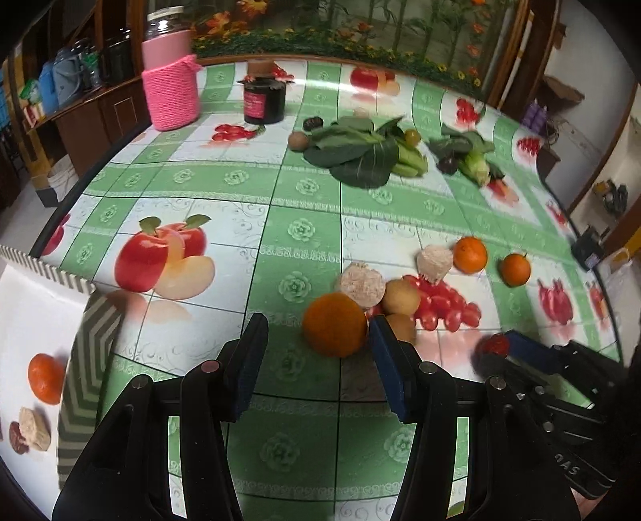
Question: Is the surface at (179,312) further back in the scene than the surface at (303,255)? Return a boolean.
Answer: false

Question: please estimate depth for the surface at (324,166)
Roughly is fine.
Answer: 23 cm

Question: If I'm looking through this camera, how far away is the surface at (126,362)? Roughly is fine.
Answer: 11 cm

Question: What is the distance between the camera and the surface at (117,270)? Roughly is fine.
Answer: 14 cm

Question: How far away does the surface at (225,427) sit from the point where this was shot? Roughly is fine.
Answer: 10 cm

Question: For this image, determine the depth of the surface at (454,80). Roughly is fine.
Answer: 85 cm

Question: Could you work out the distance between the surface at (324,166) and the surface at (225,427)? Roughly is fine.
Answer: 23 cm

